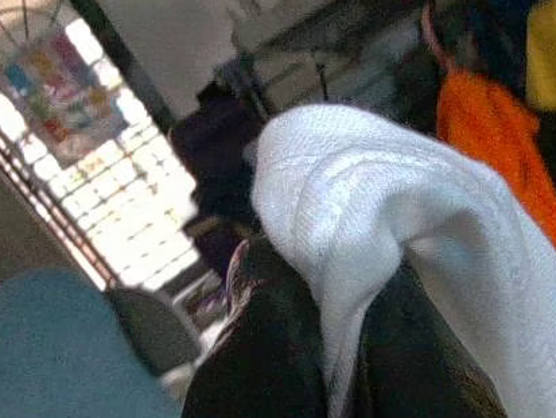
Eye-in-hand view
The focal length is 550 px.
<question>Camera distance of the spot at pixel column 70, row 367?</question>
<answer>Its depth is about 80.5cm.</answer>
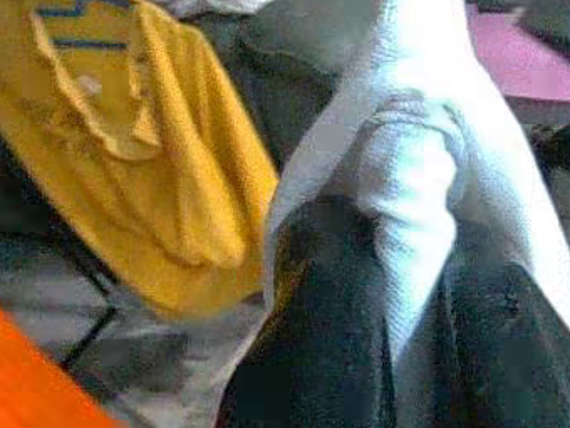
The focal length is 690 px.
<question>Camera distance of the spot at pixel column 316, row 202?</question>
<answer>Its depth is about 8.7cm.</answer>
